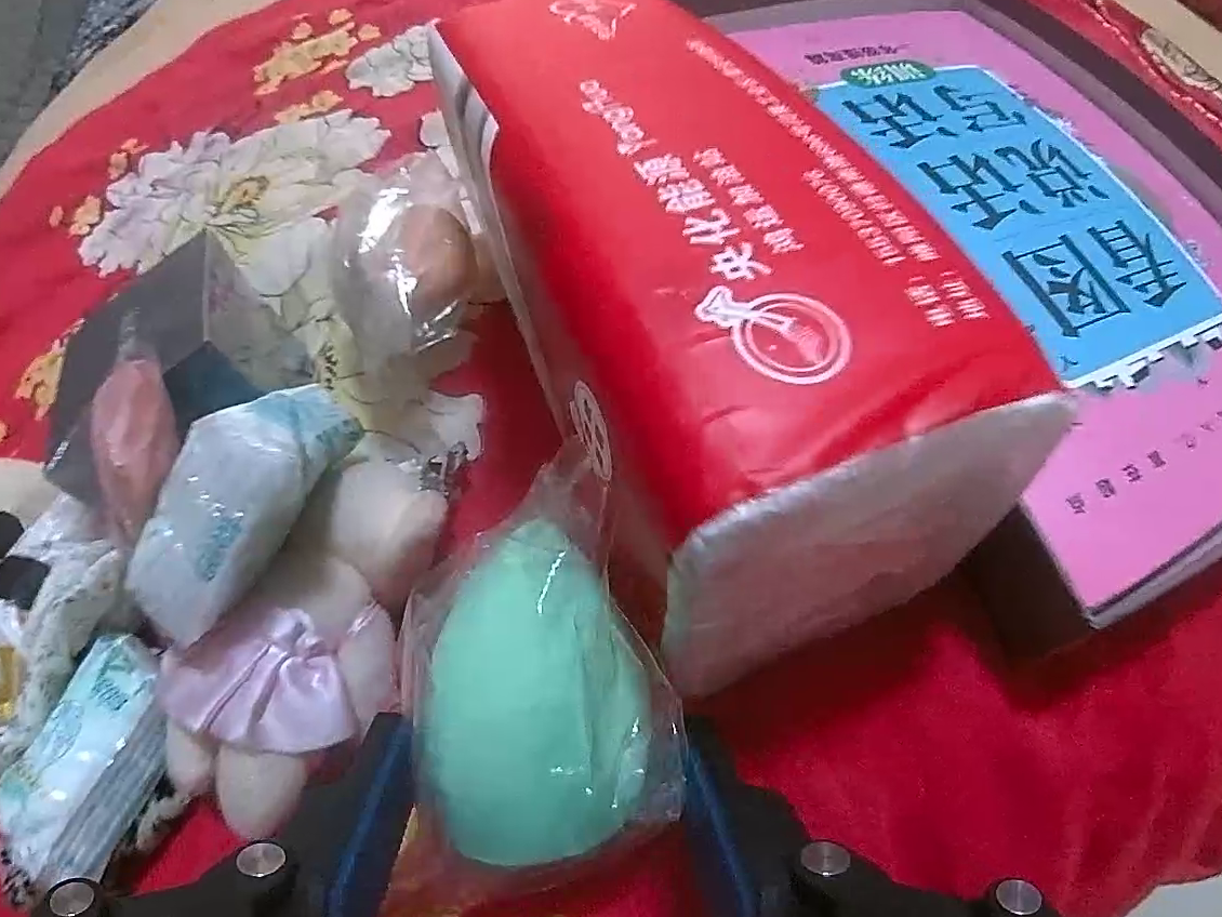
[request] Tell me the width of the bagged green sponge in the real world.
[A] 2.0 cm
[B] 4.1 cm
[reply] B
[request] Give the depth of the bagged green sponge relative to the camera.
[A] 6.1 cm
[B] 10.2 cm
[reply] B
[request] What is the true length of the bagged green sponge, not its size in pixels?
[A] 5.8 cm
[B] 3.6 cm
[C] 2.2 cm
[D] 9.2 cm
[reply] A
